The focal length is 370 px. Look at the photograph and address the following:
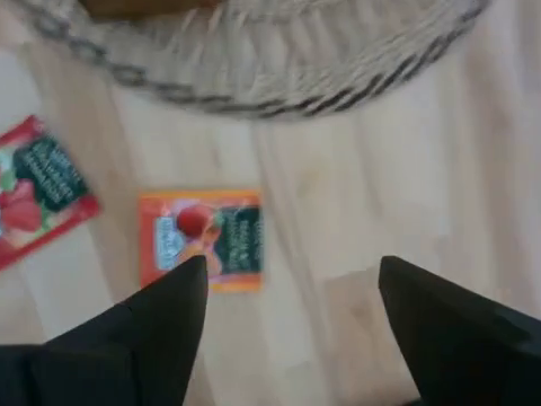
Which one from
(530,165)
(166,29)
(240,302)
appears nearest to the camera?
(166,29)

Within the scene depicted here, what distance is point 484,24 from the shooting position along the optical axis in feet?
0.810

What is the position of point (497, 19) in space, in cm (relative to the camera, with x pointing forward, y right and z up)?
(24.9, 15.2, 12.3)

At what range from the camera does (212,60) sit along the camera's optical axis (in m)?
0.217

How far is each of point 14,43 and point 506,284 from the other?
0.359m

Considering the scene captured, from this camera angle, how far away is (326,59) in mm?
228

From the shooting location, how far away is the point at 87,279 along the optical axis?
220 mm

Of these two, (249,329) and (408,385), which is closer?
(249,329)

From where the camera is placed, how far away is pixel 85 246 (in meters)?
0.218

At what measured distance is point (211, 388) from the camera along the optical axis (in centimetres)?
24.1

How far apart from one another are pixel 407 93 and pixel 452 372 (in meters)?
0.206

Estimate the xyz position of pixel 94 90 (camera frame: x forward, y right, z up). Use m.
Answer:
(0.210, -0.103, 0.066)

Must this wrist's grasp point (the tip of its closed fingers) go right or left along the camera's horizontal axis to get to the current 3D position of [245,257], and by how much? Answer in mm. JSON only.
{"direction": "left", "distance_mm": 23}

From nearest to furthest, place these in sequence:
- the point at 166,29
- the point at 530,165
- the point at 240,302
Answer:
the point at 166,29, the point at 240,302, the point at 530,165

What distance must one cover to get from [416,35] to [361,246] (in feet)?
0.462

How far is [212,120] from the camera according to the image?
0.224 m

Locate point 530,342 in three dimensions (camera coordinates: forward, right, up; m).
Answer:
(0.060, 0.042, -0.023)

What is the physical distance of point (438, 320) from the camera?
7.8 centimetres

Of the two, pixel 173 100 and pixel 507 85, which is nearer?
pixel 173 100

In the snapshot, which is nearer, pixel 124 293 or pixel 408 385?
pixel 124 293

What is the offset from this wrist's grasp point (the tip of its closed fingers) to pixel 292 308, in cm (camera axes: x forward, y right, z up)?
(13.6, 0.7, -5.1)

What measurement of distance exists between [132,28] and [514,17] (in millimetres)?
249

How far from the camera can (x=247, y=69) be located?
22.1cm

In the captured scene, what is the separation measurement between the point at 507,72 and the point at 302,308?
213 millimetres

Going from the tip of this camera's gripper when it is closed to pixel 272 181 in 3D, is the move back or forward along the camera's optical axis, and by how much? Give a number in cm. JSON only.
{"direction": "forward", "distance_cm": 12.5}

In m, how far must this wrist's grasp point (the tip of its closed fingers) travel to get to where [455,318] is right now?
0.047

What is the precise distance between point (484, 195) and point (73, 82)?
27.7cm
